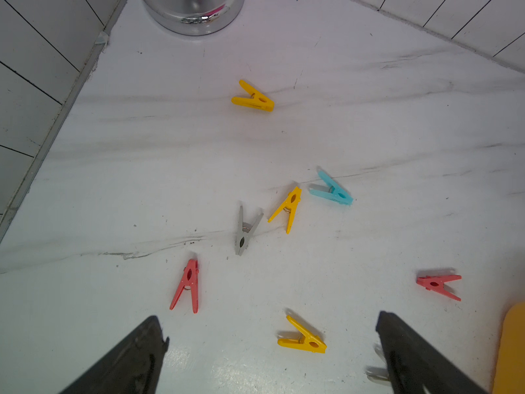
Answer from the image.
To line up with the grey clothespin at 246,229, the gripper must shift left.
The distance from the fingertips to the yellow clothespin at 257,101 is 26.1 cm.
The axial distance from the jaws to the grey clothespin at 246,229 is 16.6 cm.
